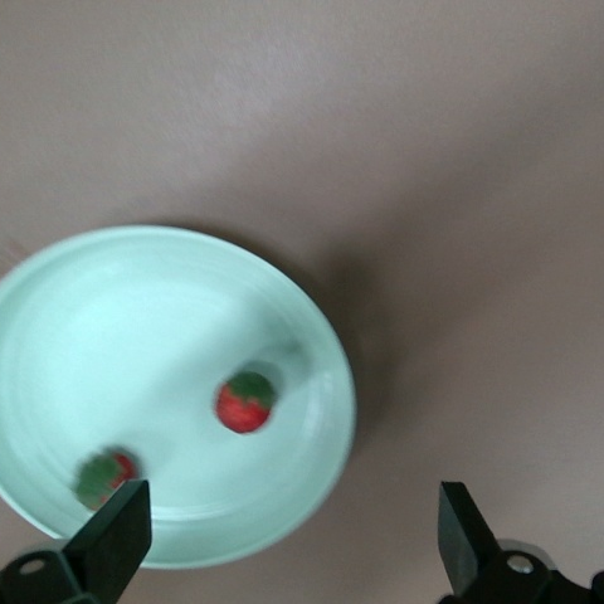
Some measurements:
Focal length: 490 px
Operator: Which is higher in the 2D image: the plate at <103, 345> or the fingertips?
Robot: In the 2D image, the plate at <103, 345> appears higher than the fingertips.
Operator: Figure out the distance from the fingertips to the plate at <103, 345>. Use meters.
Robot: 0.15 m.
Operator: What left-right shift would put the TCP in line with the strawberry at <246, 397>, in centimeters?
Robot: Just about 3 cm left.
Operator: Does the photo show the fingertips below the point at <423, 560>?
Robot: No.
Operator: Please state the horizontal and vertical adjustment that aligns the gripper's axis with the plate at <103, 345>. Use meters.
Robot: It's 0.11 m left and 0.03 m up in the gripper's frame.
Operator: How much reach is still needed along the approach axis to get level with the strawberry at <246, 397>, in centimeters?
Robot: 9 cm along the approach axis.
